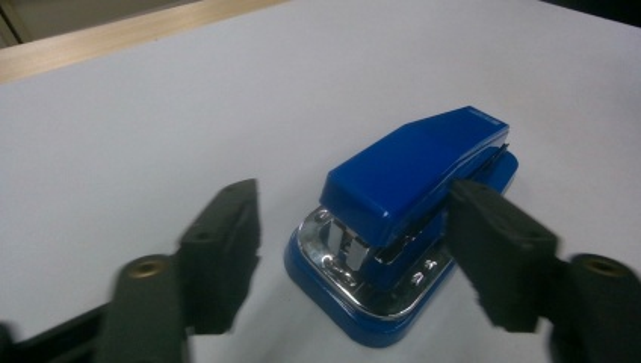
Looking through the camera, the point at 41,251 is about 13.0 cm away.
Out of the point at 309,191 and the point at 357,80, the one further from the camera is the point at 357,80.
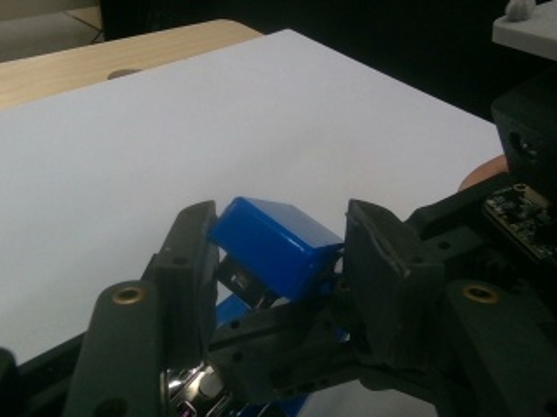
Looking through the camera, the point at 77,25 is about 145.6 cm away.
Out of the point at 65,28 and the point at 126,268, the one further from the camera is the point at 65,28.
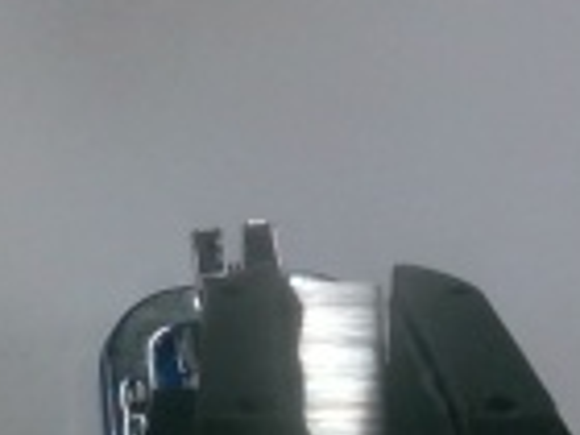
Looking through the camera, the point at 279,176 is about 21.6 cm away.
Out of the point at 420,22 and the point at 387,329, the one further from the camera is the point at 420,22.
